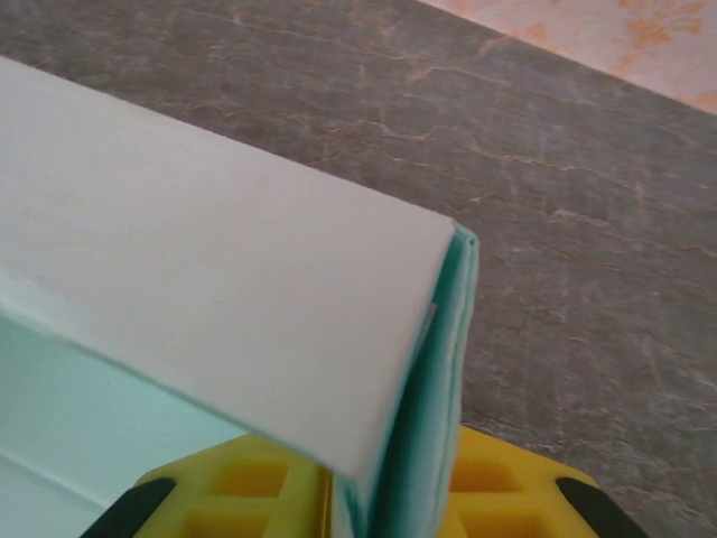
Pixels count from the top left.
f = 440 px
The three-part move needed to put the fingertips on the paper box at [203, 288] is 2 cm to the left, 4 cm up and 1 cm back.
